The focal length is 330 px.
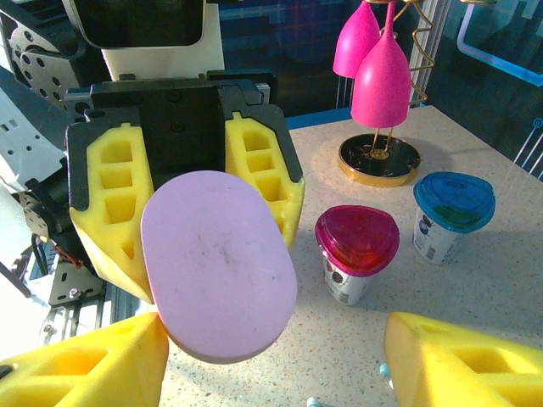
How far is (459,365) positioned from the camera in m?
0.062

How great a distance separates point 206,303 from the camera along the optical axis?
85 mm

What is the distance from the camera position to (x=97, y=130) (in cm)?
12.2

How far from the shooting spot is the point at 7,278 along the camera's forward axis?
45.5 cm

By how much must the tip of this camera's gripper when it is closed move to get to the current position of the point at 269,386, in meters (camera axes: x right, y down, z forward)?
(-0.005, 0.162, 0.268)

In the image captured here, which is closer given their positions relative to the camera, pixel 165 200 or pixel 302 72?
pixel 165 200

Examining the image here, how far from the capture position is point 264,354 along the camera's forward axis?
38.7cm

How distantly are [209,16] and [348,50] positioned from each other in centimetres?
52.3

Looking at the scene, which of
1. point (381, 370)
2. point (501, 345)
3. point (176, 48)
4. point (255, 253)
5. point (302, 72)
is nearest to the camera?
point (501, 345)

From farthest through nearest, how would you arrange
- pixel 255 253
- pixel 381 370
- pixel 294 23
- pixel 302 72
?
pixel 302 72 > pixel 294 23 > pixel 381 370 > pixel 255 253

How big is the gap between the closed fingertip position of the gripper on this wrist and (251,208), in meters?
0.037

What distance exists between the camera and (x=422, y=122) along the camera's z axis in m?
0.772

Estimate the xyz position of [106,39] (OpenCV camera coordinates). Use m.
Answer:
(-0.059, -0.060, 0.117)

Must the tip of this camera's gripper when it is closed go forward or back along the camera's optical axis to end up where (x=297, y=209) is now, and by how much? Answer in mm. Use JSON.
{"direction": "forward", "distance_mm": 31}

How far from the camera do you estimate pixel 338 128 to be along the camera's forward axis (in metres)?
0.761

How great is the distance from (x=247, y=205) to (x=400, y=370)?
6.1 cm

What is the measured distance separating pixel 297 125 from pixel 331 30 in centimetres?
21.3

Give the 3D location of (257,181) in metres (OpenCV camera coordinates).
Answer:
(-0.006, -0.009, 0.126)

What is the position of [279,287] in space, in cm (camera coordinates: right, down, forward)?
(0.2, 2.2, 9.2)

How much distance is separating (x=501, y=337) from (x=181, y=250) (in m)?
0.446

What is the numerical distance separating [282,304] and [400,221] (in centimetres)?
49.1

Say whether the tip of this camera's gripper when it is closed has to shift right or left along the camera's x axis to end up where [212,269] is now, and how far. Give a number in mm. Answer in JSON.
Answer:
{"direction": "left", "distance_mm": 18}

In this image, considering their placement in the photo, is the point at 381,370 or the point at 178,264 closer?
the point at 178,264

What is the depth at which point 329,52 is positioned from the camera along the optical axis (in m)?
0.749

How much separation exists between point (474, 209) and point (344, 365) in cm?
24.8

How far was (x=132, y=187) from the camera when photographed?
0.113 meters
